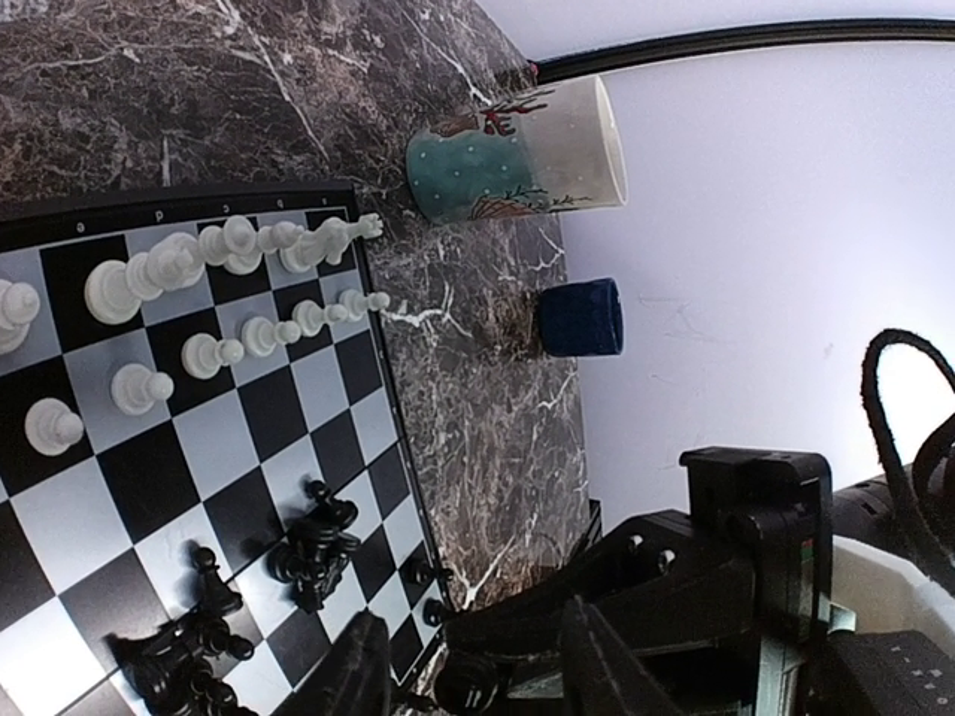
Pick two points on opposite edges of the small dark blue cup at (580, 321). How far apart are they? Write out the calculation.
Actual span ≈ 8.1 cm
Opposite edges: (578, 284), (583, 356)
Apparent span = √((583 - 578)² + (356 - 284)²) = 72 px
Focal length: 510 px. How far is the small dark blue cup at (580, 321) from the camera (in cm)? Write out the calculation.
Depth = focal length · actual span / apparent span = 510 · 8.1 / 72 = 57.4 cm
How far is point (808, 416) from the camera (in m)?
0.664
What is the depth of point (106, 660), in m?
0.112
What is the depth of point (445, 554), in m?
0.345
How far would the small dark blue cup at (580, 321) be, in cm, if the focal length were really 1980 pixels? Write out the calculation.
Depth = focal length · actual span / apparent span = 1980 · 8.1 / 72 = 222.8 cm
